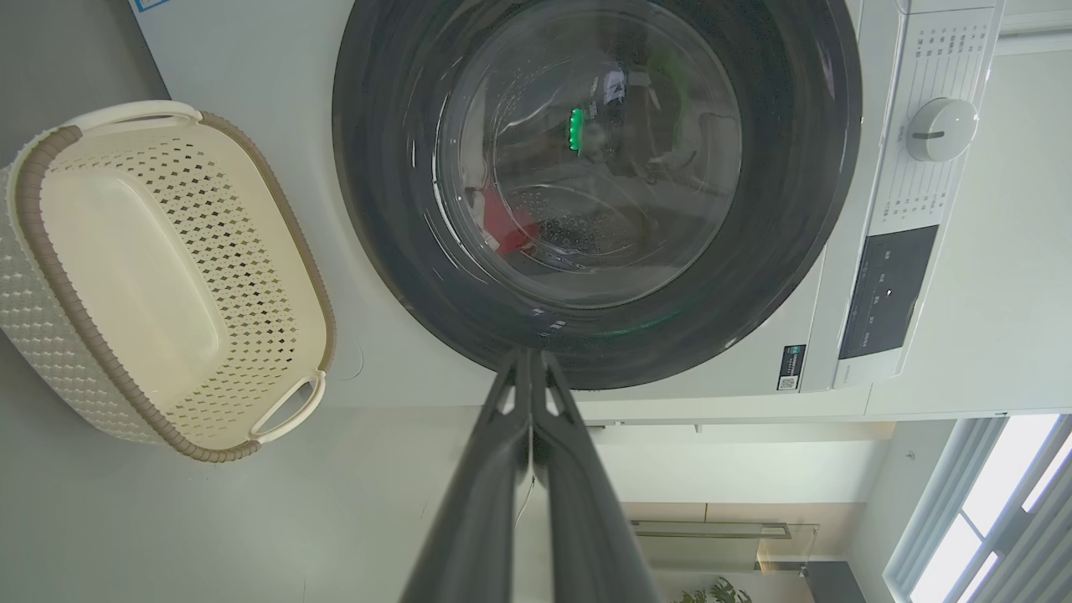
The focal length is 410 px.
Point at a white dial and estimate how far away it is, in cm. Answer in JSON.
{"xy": [943, 131], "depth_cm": 35.2}
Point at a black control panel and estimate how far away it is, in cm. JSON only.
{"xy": [889, 290], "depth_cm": 43.6}
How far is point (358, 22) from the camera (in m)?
0.336
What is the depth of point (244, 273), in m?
0.462
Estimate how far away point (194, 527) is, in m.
0.465
